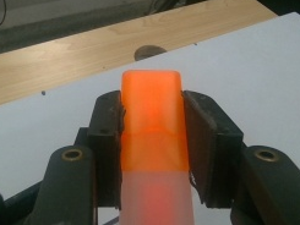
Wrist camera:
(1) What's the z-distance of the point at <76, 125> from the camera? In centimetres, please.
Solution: From the lens, the point at <76, 125> is about 25.1 cm away.
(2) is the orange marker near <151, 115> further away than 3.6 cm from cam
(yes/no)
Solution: yes
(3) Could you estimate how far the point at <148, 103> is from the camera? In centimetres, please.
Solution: Looking through the camera, the point at <148, 103> is about 8.8 cm away.
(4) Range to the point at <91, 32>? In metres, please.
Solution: The point at <91, 32> is at a depth of 0.368 m.
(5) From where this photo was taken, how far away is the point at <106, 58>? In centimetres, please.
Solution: In this image, the depth of the point at <106, 58> is roughly 34.3 cm.
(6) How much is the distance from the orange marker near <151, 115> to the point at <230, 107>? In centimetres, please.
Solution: Measured point to point, the orange marker near <151, 115> and the point at <230, 107> are 22.4 cm apart.
